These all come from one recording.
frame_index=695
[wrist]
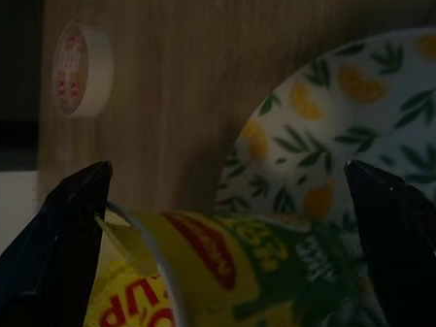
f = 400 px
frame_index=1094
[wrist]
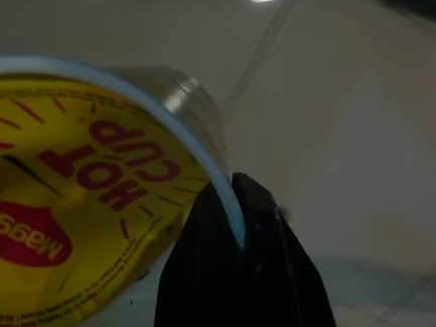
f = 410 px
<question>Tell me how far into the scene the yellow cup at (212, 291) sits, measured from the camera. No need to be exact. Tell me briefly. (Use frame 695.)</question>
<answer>4 in or so.</answer>
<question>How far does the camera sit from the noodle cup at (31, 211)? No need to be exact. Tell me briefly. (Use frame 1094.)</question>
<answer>That's 4 in.</answer>
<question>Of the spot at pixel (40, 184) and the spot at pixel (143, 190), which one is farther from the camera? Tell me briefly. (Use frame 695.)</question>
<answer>The more distant is the spot at pixel (40, 184).</answer>
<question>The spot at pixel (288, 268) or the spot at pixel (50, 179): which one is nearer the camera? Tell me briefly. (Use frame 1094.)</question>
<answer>The spot at pixel (288, 268) is closest.</answer>
